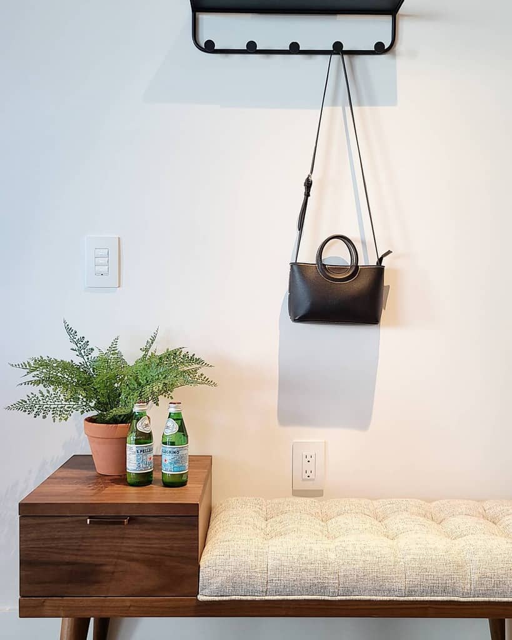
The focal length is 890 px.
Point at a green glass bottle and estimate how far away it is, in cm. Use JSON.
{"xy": [139, 448], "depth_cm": 182.2}
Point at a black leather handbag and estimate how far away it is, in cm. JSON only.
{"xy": [336, 281], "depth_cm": 200.6}
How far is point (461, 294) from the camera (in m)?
2.10
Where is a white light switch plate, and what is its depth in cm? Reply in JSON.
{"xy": [102, 261], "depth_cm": 208.1}
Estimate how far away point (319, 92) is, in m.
2.08
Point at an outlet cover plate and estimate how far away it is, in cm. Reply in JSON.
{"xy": [299, 462], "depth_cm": 209.7}
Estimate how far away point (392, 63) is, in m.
2.09
